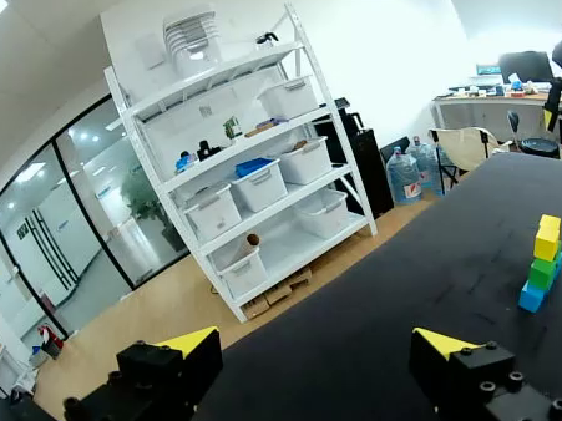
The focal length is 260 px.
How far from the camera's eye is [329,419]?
0.733 ft

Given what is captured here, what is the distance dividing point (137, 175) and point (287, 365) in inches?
110.72

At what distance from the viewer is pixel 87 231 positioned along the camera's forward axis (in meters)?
2.421

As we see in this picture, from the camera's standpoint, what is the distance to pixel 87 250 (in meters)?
2.457

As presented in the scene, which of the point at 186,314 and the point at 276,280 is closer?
the point at 276,280

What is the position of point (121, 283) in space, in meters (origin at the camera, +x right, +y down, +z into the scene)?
(-1.958, 0.811, 2.665)

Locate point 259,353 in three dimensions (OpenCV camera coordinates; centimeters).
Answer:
(-3.8, 21.9, 36.3)

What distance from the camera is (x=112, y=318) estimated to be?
7.398 feet

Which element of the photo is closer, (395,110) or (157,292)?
(395,110)

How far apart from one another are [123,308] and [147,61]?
2.392 meters

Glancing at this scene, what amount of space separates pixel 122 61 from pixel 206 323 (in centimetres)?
193.5

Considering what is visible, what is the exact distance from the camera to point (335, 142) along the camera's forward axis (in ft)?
5.970

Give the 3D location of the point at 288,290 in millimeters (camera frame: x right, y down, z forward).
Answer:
(41, 501, 1588)

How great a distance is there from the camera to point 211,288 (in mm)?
2046

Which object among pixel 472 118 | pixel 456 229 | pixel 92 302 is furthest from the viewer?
pixel 92 302

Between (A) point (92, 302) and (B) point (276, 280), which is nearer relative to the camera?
(B) point (276, 280)

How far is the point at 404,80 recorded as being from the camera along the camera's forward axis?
2.136m

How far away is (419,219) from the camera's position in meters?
0.503

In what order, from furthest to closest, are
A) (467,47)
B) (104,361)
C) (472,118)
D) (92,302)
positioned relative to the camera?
(92,302), (472,118), (467,47), (104,361)

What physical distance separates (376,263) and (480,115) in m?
2.736

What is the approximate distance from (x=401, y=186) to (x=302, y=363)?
1.904m

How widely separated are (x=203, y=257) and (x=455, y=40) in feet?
10.104

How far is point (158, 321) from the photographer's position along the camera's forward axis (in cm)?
186.9
